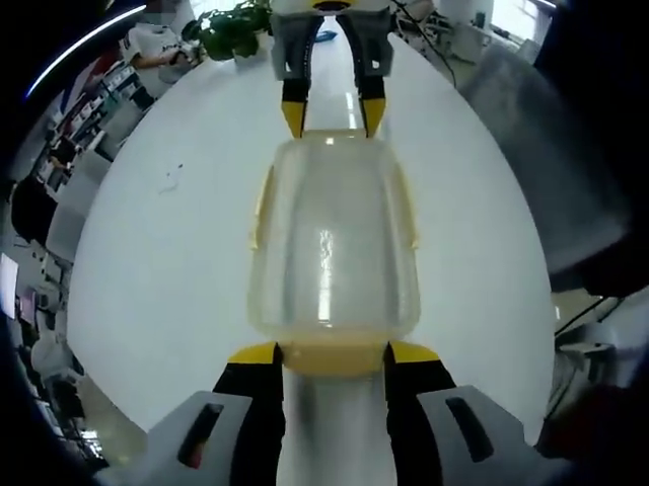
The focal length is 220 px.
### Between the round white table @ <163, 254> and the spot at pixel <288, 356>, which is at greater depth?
the round white table @ <163, 254>

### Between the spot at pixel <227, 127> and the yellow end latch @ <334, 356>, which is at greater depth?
the spot at pixel <227, 127>

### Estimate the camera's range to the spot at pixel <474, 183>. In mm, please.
around 239mm

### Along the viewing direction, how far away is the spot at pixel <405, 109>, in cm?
around 31.1cm

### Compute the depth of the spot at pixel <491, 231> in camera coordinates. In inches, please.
around 8.3in

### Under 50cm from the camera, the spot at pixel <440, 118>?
yep

